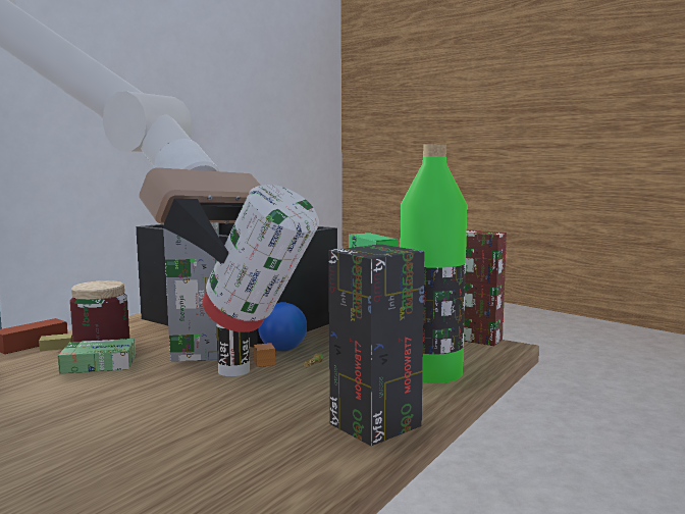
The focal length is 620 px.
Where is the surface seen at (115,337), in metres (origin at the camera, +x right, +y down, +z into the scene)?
(-0.342, 0.121, 0.961)

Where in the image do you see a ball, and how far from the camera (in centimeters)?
(283, 327), 92.3 centimeters

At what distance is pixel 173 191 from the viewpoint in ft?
1.937

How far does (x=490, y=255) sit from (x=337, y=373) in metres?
0.387

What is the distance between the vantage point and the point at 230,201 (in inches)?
25.28

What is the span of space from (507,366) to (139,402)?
49.3 centimetres

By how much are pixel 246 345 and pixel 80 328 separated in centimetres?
27.3

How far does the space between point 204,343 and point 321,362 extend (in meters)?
0.173

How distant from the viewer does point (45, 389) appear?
818 millimetres

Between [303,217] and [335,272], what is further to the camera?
[335,272]

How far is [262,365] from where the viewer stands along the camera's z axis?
0.890 metres

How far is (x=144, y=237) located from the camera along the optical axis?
1120 millimetres

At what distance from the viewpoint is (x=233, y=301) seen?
0.585 meters

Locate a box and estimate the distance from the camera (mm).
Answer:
[484,287], 967 mm

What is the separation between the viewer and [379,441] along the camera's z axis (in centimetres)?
64.9

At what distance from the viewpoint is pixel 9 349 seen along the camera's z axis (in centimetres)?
96.7

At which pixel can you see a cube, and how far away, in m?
[264,355], 0.889 m

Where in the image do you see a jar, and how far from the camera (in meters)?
(259, 257), 0.559 meters

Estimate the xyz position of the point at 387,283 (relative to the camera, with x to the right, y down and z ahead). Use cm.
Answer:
(4.6, 2.6, 62.8)

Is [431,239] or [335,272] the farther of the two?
[431,239]
